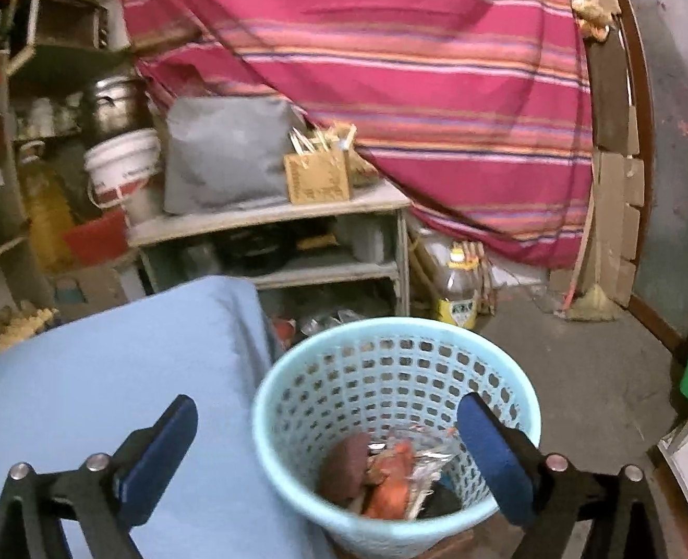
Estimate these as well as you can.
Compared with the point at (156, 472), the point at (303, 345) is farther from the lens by 262 mm.
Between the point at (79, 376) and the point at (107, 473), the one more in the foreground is the point at (107, 473).
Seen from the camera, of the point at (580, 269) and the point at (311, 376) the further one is the point at (580, 269).
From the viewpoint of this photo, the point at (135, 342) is 399 mm away.
